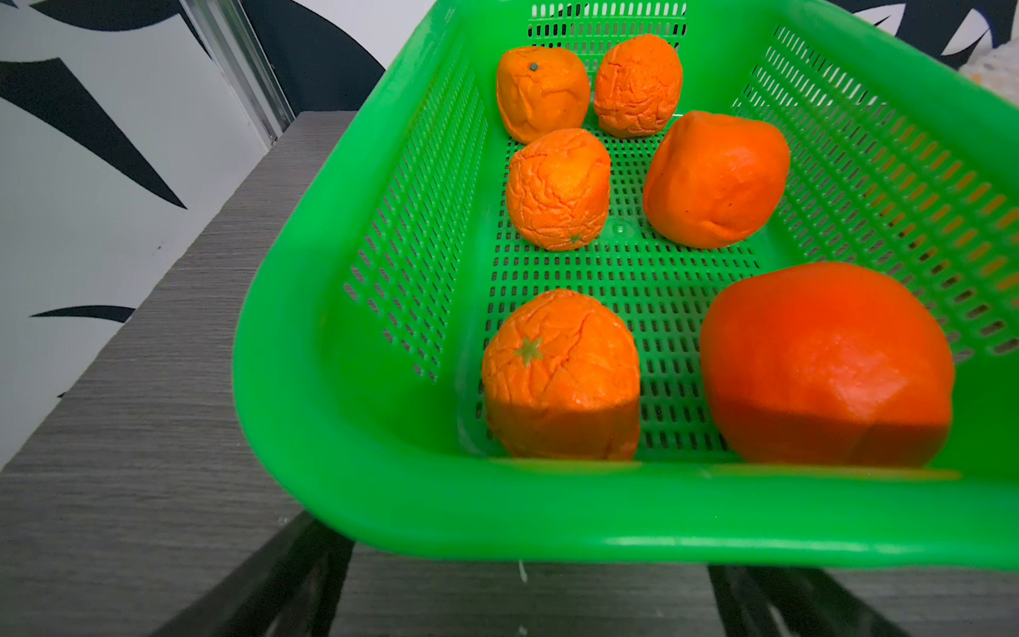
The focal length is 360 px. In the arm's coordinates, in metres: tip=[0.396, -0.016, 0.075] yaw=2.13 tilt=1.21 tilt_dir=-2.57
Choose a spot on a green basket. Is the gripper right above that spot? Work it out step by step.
Green basket: pixel (551, 523)
Going straight down, the gripper lands at: (518, 508)
Error right in the picture ≈ 0.006 m
Error up in the picture ≈ -0.012 m
Picture right, in the arm's axes = (cos(yaw), sin(yaw)) = (cos(2.13), sin(2.13)) = (-0.531, 0.848)
Picture up, in the arm's axes = (-sin(yaw), cos(yaw)) = (-0.848, -0.531)
Move = error right × picture right + error up × picture up = 0.006 × (-0.531, 0.848) + (-0.012) × (-0.848, -0.531) = (0.007, 0.011) m
New position = tip + move = (0.396, -0.016) + (0.007, 0.011) = (0.403, -0.005) m
Length of the move = √(0.007² + 0.011²) = 0.013 m
Lined up (within 0.02 m)? 0.013 < 0.02, so yes
